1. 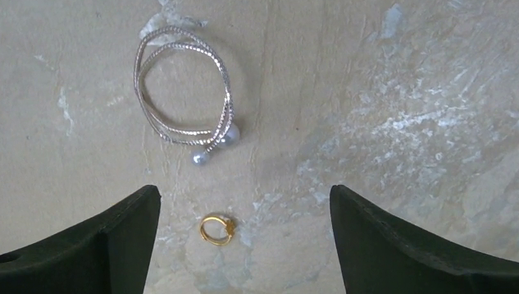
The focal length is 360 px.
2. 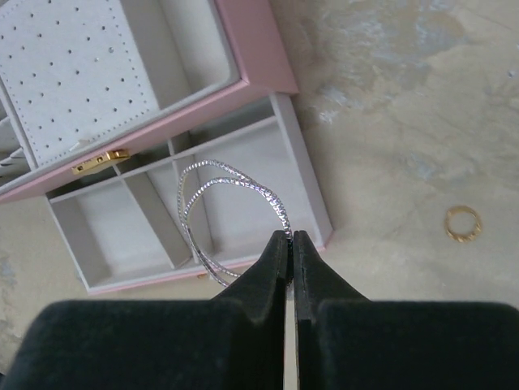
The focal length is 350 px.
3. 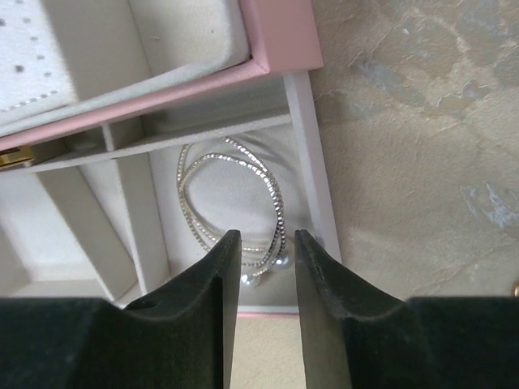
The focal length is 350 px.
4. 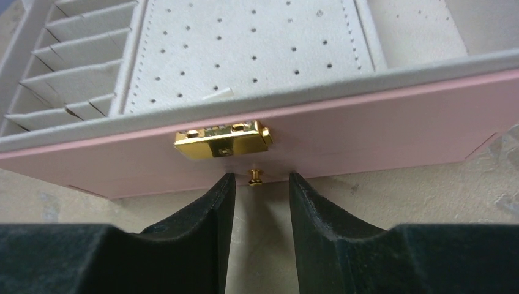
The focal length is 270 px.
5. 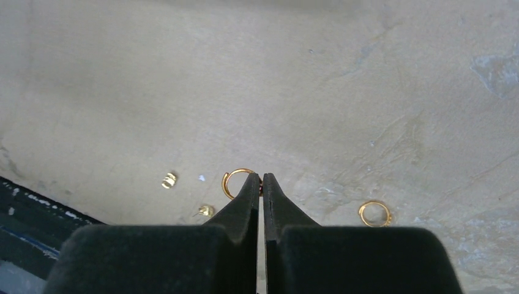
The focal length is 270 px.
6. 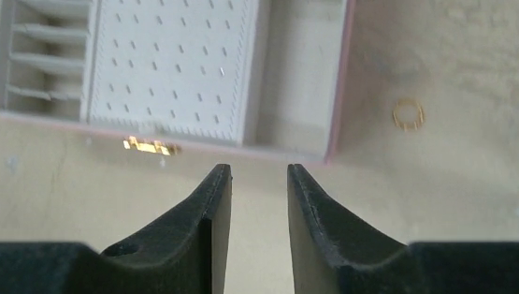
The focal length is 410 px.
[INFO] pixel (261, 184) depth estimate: 0.32 m
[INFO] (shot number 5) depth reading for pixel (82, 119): 0.25 m
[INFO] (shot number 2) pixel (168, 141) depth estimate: 0.24 m
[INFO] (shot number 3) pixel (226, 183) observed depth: 0.17 m
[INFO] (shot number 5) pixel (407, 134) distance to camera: 0.19 m
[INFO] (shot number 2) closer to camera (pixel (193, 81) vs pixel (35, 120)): pixel (193, 81)
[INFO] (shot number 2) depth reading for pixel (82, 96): 0.21 m
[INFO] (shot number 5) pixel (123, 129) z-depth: 0.24 m
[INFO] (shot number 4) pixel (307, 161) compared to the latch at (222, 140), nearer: the latch at (222, 140)
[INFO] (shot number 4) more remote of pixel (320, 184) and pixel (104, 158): pixel (320, 184)
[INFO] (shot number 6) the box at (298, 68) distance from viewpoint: 0.26 m
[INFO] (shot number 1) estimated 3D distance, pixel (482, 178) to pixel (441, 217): 0.03 m
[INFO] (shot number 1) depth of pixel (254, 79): 0.19 m
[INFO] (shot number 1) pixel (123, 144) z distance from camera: 0.21 m
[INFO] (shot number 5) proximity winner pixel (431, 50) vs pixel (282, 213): pixel (282, 213)
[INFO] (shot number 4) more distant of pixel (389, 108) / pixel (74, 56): pixel (74, 56)
